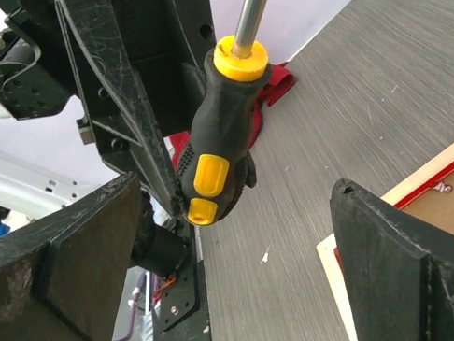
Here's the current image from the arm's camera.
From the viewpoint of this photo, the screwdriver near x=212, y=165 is 153 mm away.
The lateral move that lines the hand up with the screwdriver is 8 mm left.
